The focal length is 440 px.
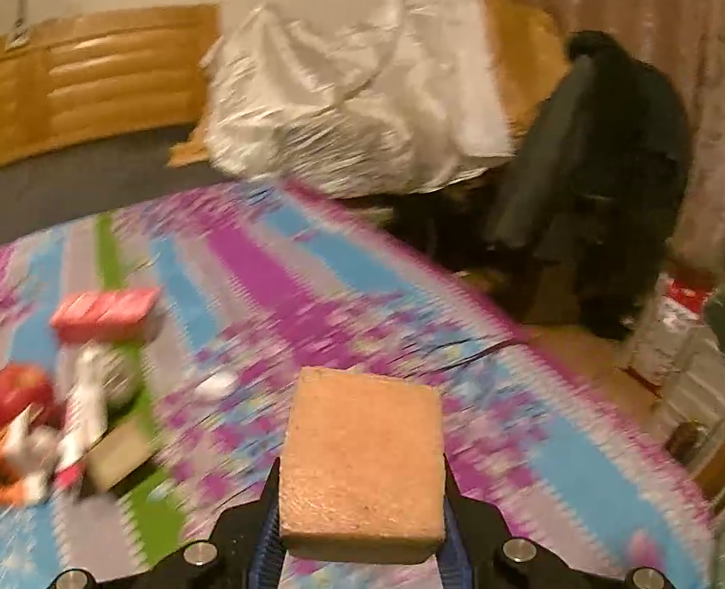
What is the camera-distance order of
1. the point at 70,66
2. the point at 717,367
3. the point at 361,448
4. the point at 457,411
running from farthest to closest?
the point at 70,66
the point at 717,367
the point at 457,411
the point at 361,448

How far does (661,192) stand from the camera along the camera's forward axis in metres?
1.001

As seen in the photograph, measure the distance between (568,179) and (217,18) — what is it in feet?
4.669

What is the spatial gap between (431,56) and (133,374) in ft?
4.859

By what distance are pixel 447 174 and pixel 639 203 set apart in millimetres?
594

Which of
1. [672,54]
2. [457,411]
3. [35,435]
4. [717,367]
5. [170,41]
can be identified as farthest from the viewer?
[170,41]

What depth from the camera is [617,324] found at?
4.675 feet

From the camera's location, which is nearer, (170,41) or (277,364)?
(277,364)

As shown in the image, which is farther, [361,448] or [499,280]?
[499,280]

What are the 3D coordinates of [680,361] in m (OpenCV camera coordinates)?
(0.936, 0.155, 1.028)

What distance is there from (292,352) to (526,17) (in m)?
1.700

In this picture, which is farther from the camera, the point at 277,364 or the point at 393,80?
the point at 393,80

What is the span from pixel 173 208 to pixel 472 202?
3.401 feet

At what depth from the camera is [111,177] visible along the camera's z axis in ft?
3.259

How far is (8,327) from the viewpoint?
0.431 m

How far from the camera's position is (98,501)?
0.250 meters

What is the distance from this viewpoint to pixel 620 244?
1.143 metres

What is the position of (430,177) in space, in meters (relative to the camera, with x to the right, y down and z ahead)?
(0.211, -0.372, 1.330)

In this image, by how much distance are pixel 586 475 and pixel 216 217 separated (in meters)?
0.693

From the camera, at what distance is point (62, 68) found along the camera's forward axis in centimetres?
118.7

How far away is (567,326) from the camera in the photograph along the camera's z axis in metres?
1.501

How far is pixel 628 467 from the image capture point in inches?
12.14

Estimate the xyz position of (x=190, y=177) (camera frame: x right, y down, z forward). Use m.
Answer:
(-0.410, -0.295, 0.975)
